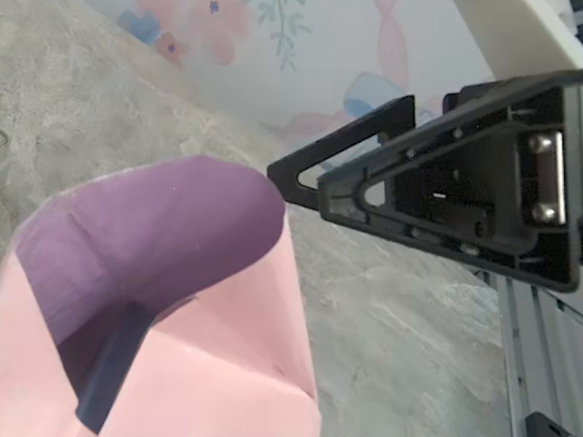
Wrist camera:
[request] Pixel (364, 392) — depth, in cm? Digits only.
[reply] 49.2
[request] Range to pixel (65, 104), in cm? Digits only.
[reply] 50.6
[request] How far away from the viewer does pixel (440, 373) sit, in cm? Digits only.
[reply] 56.5
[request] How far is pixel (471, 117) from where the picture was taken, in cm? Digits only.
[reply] 23.7
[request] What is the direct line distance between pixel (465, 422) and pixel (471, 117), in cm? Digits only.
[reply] 35.5
